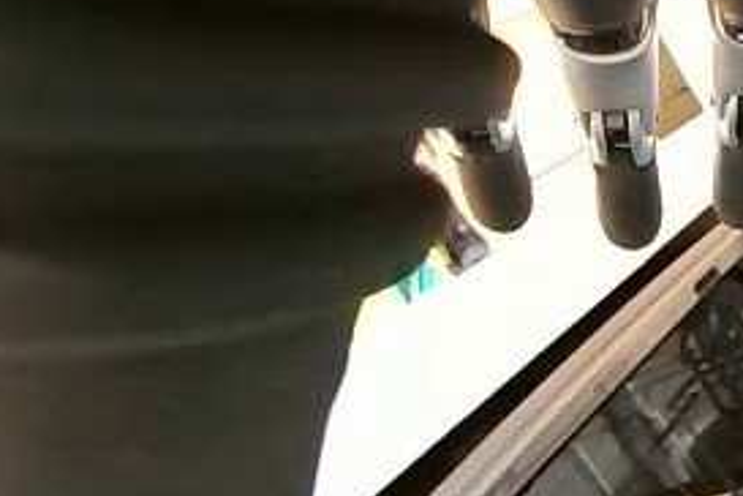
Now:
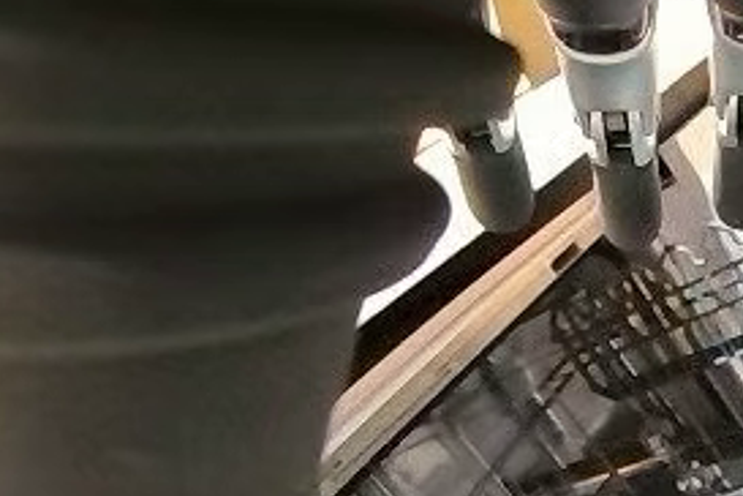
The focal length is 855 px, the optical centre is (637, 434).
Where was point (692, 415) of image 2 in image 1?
out of view
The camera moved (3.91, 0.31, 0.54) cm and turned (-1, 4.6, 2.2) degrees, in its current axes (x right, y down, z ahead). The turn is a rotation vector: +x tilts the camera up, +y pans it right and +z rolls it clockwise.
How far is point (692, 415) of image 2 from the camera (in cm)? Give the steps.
In image 1: out of view, so can't triangulate
Depth by eye ≈ 59.5 cm
